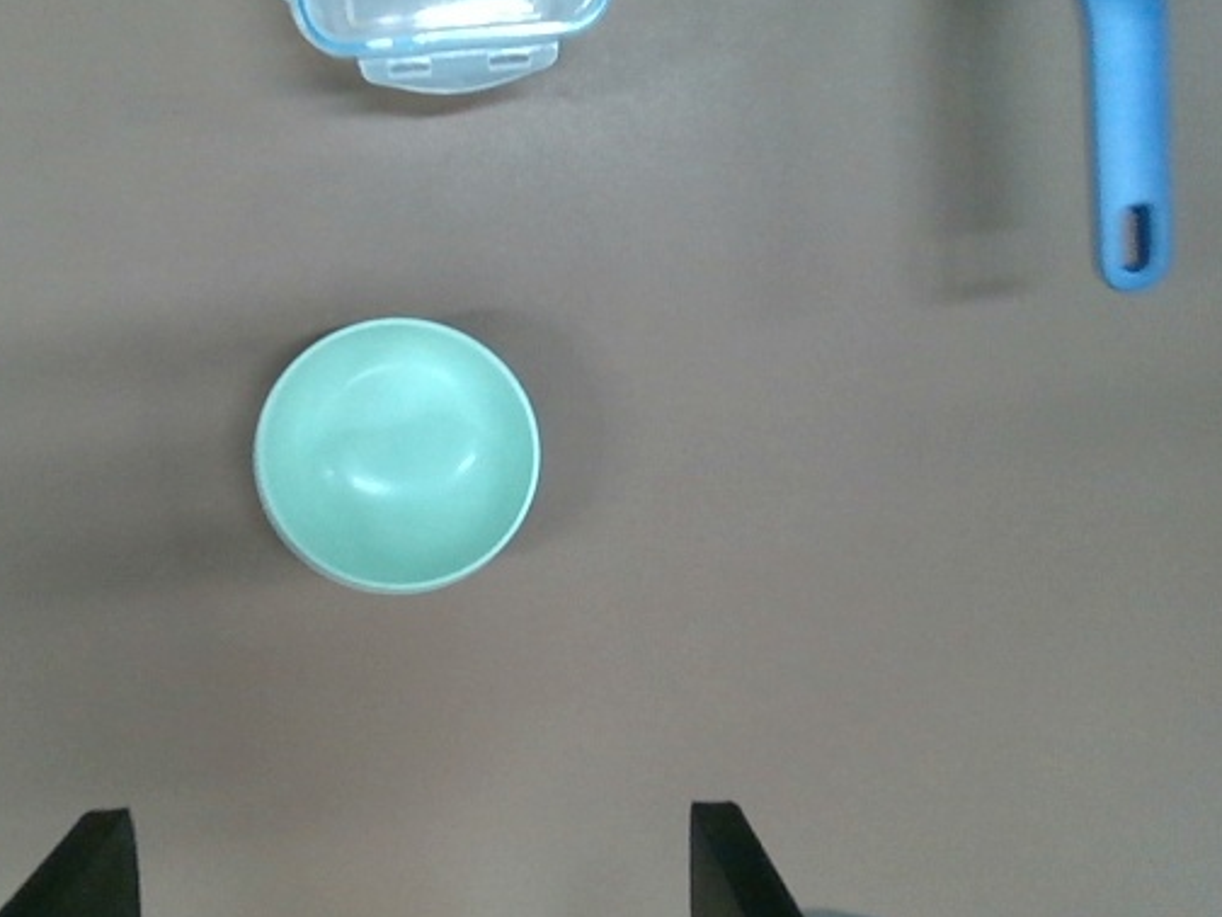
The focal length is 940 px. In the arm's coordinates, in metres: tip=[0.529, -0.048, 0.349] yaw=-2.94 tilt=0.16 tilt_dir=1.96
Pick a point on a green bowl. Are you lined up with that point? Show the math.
Green bowl: pixel (398, 437)
Where the gripper would land: (428, 421)
Gap right in the image ≈ -0.015 m
Gap up in the image ≈ -0.008 m
Image right, in the arm's axes = (cos(yaw), sin(yaw)) = (cos(-2.94), sin(-2.94)) = (-0.980, -0.200)
Image up, in the arm's axes = (-sin(yaw), cos(yaw)) = (0.200, -0.980)
Move = gap right × image right + gap up × image up = -0.015 × (-0.980, -0.200) + (-0.008) × (0.200, -0.980) = (0.013, 0.011) m
Target = tip + move = (0.529, -0.048) + (0.013, 0.011) = (0.542, -0.037) m
Distance to move = √(0.013² + 0.011²) = 0.017 m
Lined up (within 0.02 m)? 0.017 < 0.02, so yes
